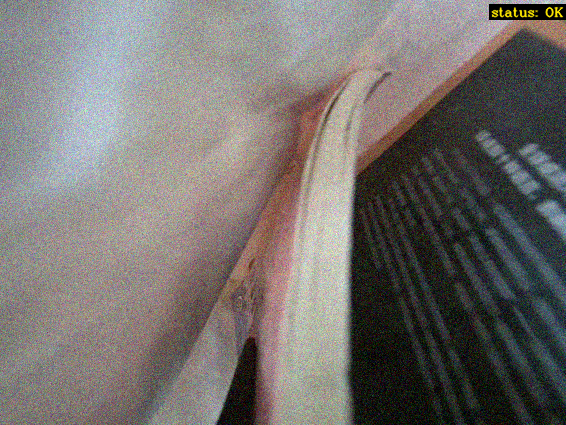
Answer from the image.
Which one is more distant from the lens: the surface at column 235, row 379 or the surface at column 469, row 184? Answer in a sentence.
That's the surface at column 469, row 184.
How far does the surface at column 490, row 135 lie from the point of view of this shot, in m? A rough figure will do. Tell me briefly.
0.10 metres from the camera.
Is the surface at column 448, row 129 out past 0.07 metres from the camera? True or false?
true
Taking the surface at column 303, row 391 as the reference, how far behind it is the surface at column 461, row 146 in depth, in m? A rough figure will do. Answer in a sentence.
The gap is 0.05 metres.
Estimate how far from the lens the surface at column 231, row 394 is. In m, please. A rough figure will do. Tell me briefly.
Somewhere near 0.07 metres.
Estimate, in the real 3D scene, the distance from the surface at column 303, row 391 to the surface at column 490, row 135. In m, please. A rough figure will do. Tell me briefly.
Just about 0.11 metres.
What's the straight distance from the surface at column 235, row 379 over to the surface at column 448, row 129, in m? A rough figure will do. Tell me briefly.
Somewhere around 0.12 metres.
